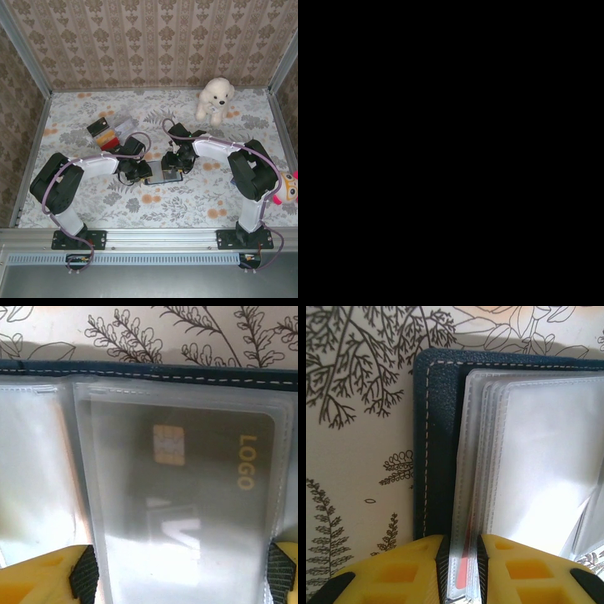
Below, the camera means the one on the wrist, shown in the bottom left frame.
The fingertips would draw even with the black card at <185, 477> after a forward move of 0.008m.
